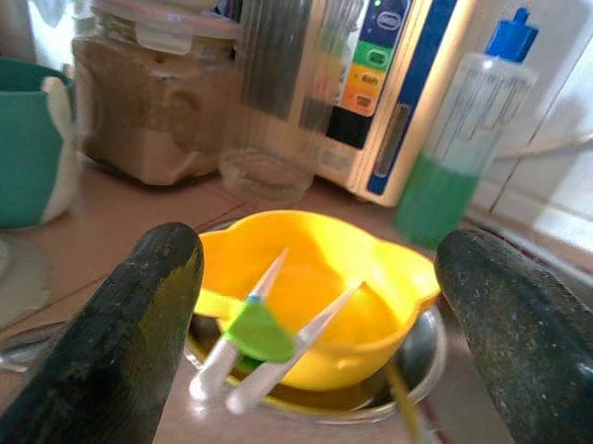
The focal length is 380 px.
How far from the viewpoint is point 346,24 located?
321mm

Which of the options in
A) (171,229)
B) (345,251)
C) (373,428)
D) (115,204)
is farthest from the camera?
(115,204)

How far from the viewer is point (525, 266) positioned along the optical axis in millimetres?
77

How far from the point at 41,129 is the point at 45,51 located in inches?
6.97

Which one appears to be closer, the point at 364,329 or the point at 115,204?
the point at 364,329

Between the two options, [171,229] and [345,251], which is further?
[345,251]

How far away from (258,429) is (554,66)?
481 mm

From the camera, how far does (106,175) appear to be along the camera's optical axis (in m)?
0.324

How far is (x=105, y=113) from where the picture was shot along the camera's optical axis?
0.298 metres

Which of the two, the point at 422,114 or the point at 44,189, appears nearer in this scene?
the point at 44,189

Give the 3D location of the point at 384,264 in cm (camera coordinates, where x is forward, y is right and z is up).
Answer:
(22.7, 5.1, -2.4)

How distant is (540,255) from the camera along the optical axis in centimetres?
41.1

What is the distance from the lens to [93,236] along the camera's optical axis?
10.09 inches

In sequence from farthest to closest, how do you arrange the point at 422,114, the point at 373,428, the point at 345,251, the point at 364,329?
the point at 422,114
the point at 345,251
the point at 364,329
the point at 373,428

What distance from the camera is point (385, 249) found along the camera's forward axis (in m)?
0.230

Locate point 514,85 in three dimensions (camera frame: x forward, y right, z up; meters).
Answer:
(0.285, 0.167, 0.109)

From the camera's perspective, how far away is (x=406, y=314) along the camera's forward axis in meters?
0.197

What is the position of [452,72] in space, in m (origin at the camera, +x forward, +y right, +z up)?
(0.306, 0.127, 0.127)

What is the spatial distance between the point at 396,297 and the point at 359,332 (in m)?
0.029

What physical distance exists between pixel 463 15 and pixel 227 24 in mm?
187

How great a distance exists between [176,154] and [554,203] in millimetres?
451

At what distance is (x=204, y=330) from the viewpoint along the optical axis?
17.7cm

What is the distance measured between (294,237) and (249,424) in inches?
4.27
